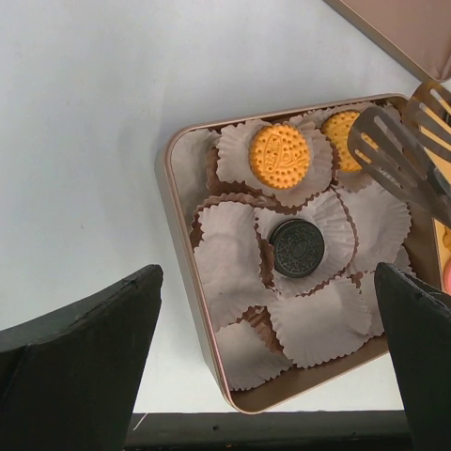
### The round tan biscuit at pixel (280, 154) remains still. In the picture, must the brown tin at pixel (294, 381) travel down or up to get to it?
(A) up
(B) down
A

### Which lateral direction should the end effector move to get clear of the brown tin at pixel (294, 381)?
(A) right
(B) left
B

